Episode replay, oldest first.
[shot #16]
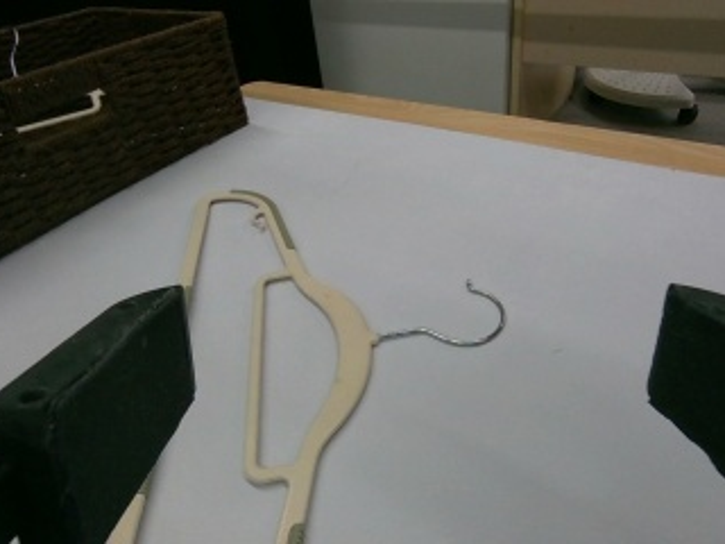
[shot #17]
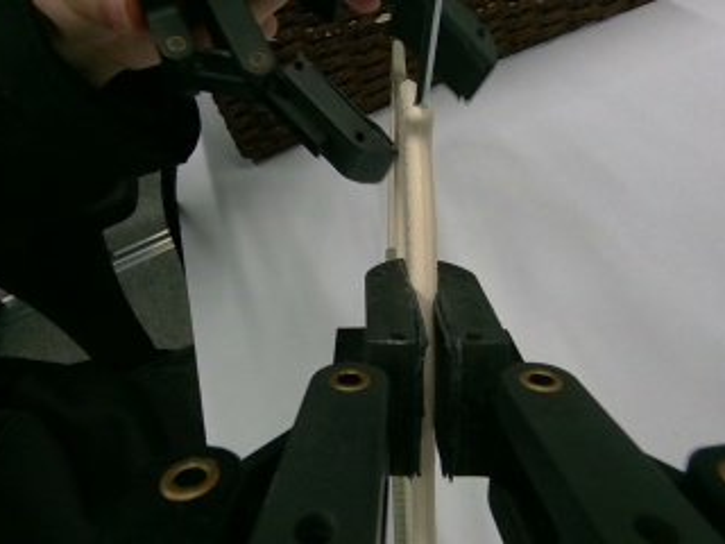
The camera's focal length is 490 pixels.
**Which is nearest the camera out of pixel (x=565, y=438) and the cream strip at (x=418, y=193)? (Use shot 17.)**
Pixel (x=565, y=438).

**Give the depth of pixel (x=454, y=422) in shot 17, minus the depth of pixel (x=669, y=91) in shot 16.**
-1.52 meters.

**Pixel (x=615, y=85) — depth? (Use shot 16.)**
Roughly 1.68 meters.

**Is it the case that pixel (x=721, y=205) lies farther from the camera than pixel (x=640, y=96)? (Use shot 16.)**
Nope.

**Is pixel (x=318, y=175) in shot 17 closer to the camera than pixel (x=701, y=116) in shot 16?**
Yep.

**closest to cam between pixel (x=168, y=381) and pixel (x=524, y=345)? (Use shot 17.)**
Pixel (x=524, y=345).

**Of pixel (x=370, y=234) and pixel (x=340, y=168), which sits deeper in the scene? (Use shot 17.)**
Pixel (x=370, y=234).

